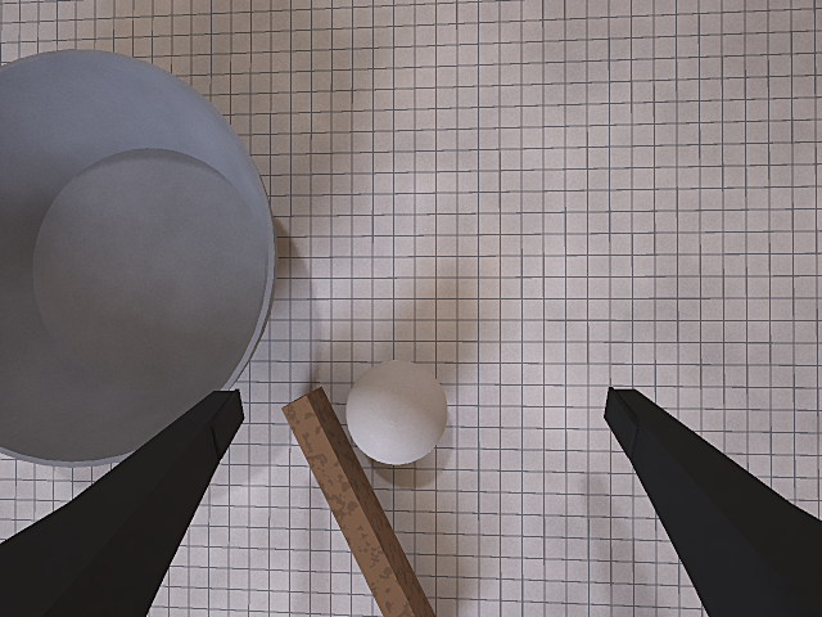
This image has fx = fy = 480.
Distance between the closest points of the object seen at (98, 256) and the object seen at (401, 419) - 0.04 m
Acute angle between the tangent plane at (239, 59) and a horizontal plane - 0°
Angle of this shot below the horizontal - 86°
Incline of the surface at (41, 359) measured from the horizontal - 62°
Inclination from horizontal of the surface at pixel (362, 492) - 90°
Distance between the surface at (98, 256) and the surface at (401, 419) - 0.15 m
